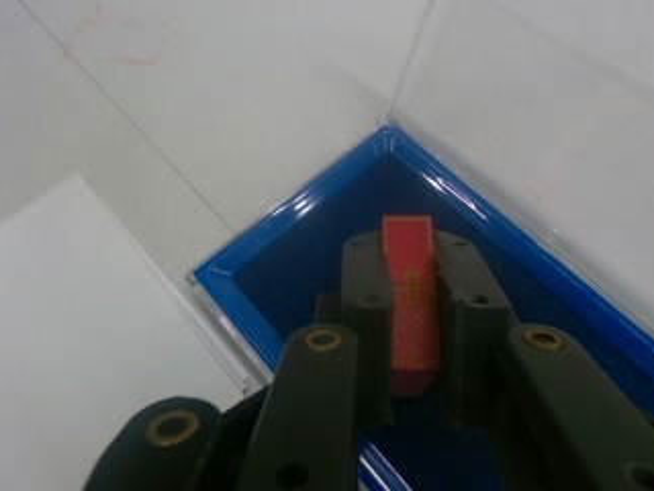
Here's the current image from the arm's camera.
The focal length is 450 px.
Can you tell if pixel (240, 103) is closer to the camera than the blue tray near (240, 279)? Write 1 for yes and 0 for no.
0

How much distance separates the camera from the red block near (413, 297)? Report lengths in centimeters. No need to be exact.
9 cm

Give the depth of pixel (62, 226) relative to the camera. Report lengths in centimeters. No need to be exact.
17 cm

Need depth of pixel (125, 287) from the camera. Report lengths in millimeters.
154 mm

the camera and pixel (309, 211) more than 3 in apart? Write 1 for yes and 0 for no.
1

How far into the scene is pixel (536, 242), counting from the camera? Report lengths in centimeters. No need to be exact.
13 cm

